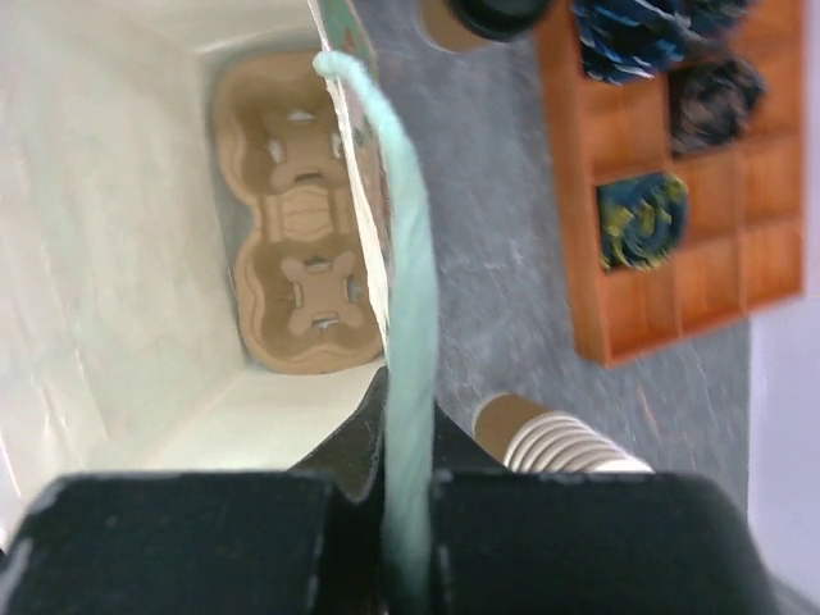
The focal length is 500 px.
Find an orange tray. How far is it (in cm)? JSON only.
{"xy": [738, 259], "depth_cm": 50.4}
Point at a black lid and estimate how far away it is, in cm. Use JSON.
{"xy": [496, 19], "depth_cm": 32.3}
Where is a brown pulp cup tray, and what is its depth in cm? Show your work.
Location: (300, 276)
Endpoints: (255, 57), (318, 371)
Span in pixels = √((318 − 255)² + (371 − 57)²) = 320 px
Real span ≈ 20.0 cm
Depth = focal length × real span / span in pixels = 500 × 20.0 / 320 = 31.2 cm
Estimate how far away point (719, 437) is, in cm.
61.3
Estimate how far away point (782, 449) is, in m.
0.605
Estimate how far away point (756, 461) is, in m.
0.639
